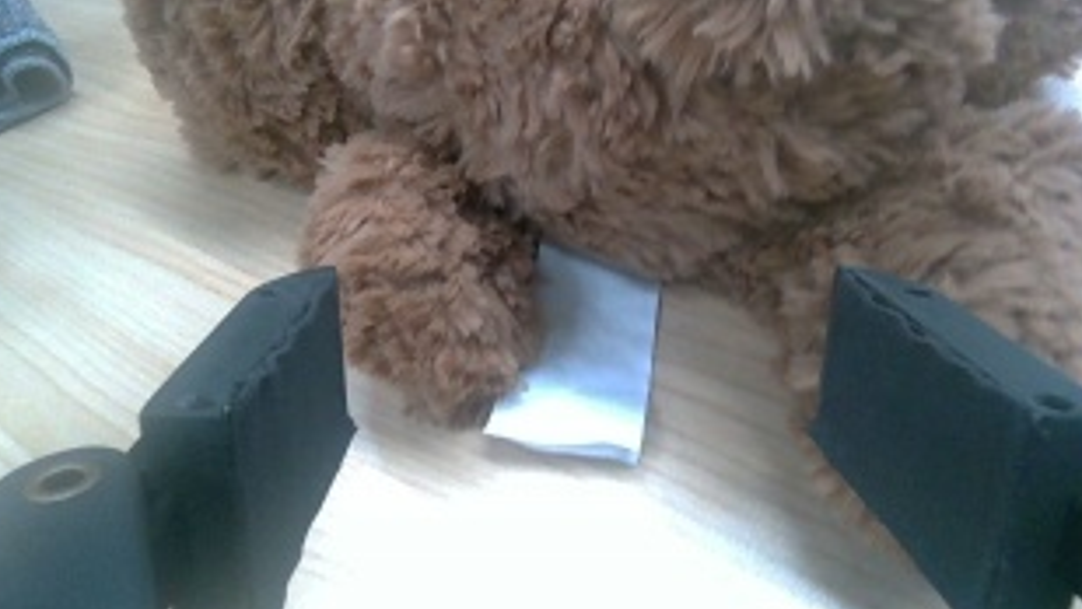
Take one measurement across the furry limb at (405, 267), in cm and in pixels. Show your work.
Actual span ≈ 6.8 cm
Opposite edges: (313, 201), (531, 359)
Span in the image = √((531 - 313)² + (359 - 201)²) = 269 px
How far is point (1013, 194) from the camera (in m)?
0.14
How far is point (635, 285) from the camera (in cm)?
20.0
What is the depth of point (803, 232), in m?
0.17
